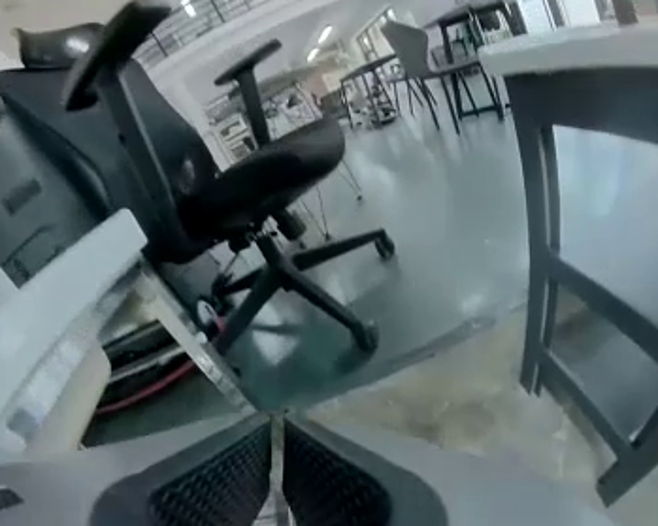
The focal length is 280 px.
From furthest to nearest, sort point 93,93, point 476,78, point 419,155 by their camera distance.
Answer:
point 476,78 > point 419,155 > point 93,93

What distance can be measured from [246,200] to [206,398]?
22.26 inches

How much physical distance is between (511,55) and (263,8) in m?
5.514

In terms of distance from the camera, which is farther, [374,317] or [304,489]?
[374,317]

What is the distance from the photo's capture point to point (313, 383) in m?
0.605

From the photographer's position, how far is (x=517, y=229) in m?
0.746

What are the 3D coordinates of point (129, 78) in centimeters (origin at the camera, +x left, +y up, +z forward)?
(60.0, 59.2, 66.1)

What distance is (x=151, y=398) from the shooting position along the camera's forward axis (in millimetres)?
742

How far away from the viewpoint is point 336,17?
451.5 centimetres

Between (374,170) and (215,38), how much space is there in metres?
4.420

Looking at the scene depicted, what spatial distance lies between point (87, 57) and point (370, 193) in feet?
4.240

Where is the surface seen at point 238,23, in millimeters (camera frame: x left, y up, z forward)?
(1371, 4086, 3818)

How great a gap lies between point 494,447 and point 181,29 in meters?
6.328

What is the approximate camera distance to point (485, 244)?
75.5 centimetres

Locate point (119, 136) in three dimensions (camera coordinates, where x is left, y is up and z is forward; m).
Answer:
(0.316, 0.201, 0.346)

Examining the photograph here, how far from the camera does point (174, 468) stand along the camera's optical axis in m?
0.055

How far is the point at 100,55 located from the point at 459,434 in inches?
40.96

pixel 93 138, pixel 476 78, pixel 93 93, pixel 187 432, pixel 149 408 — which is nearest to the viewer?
pixel 187 432

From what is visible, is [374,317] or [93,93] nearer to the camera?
[93,93]

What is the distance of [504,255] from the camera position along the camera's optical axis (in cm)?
69.0

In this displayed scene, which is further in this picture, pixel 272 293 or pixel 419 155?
pixel 419 155

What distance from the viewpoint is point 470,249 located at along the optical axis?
2.501 ft

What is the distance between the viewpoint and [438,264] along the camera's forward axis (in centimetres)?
76.8
